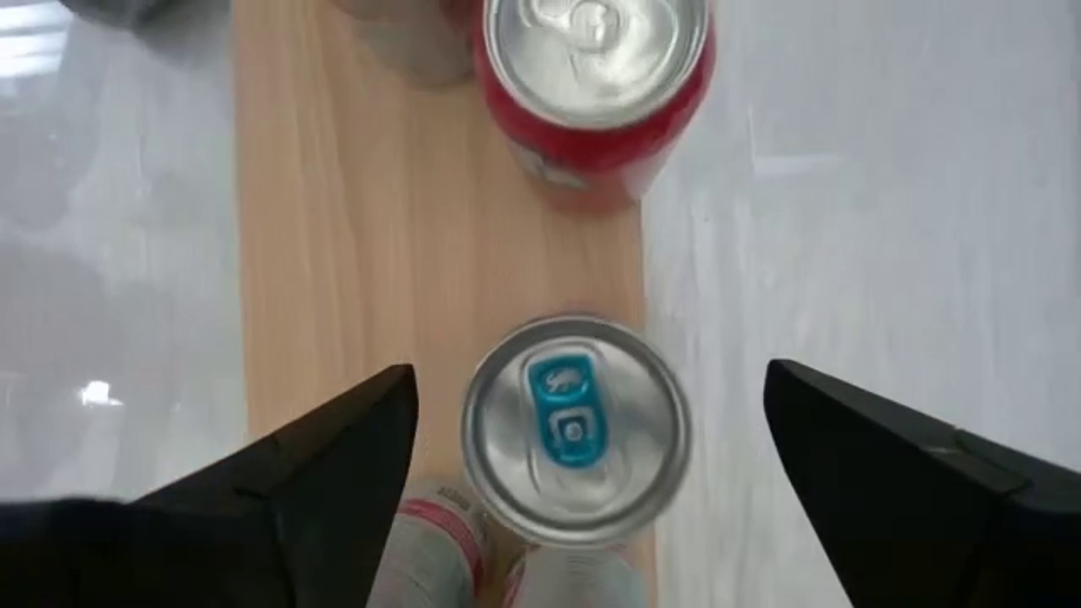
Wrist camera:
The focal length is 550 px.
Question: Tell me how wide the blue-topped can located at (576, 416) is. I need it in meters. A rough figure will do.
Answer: Something like 0.05 m.

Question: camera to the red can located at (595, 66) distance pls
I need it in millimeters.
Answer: Depth: 129 mm.

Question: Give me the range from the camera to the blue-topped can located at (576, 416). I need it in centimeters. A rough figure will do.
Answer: Roughly 12 cm from the viewpoint.

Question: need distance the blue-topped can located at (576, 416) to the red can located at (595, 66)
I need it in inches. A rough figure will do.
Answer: Looks like 3 in.

